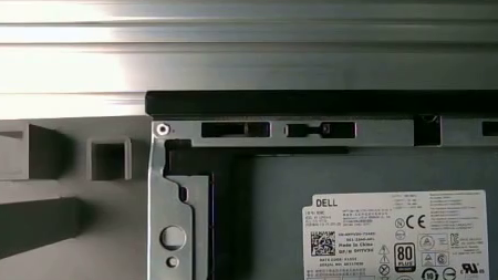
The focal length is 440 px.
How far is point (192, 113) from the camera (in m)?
0.171
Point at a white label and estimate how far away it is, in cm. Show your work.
Pixel: (384, 242)
Endpoints: (305, 246), (486, 241)
Span in the image = sqrt((486 - 305)^2 + (246 - 241)^2) = 181 px
Physical span: about 7.6 cm
Depth = focal length * physical span / span in the image = 440 * 7.6 / 181 = 18.5 cm
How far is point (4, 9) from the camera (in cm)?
34.3
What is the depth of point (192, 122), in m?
0.172
